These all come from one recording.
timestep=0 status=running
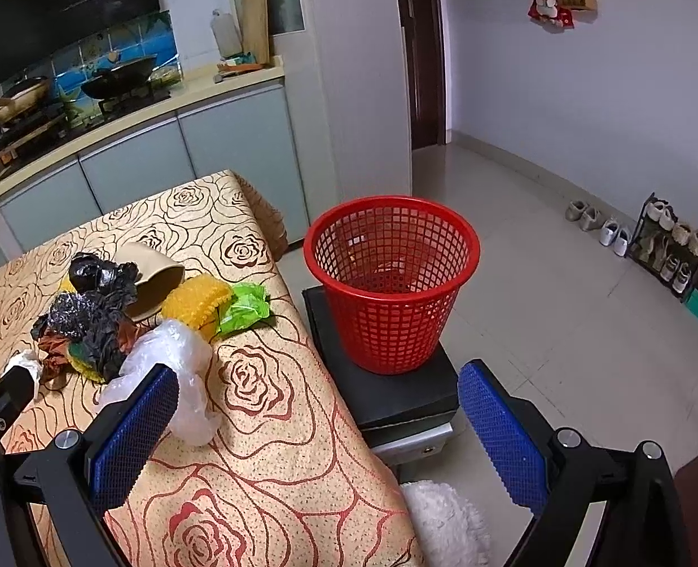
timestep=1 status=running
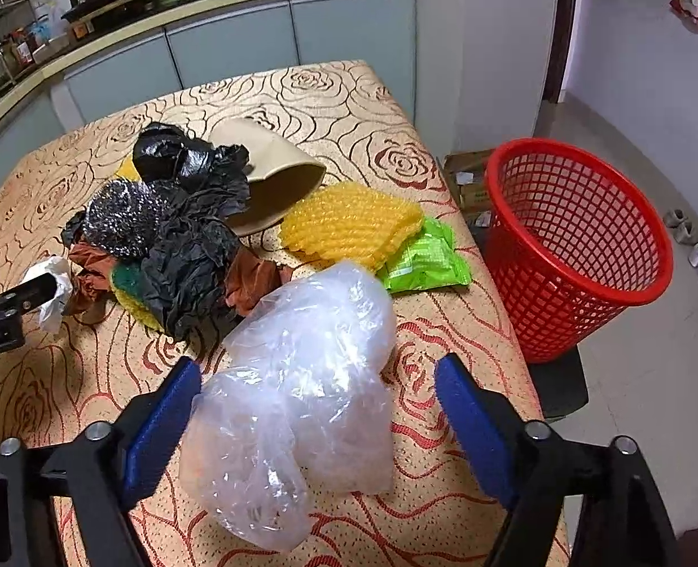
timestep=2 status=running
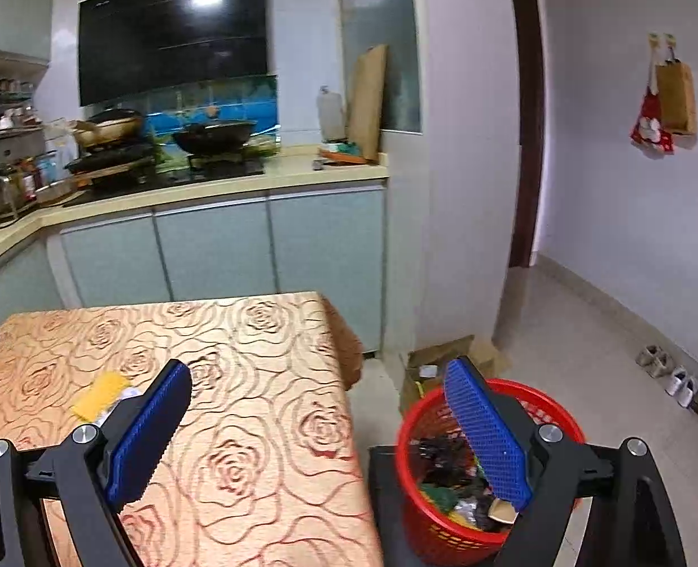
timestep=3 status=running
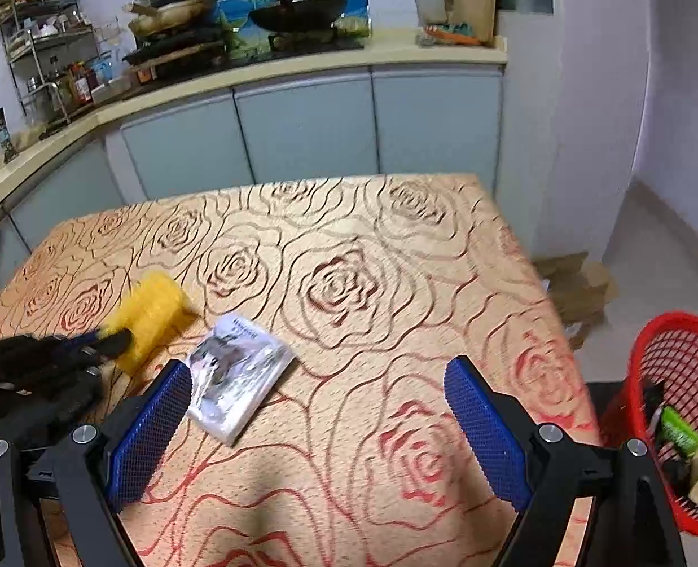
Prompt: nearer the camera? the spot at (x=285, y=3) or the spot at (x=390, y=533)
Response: spot at (x=390, y=533)

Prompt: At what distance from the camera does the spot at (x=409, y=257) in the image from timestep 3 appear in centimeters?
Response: 28.8

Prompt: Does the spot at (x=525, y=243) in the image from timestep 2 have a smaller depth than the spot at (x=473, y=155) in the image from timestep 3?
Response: no

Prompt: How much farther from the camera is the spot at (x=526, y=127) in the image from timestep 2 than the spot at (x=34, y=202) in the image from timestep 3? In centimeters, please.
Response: 127.5

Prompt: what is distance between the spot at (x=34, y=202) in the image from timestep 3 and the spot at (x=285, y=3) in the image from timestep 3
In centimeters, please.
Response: 80.6

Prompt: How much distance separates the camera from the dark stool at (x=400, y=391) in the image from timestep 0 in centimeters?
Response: 45.4

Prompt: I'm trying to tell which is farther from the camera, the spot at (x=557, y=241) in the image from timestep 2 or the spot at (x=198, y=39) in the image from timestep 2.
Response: spot at (x=557, y=241) in the image from timestep 2

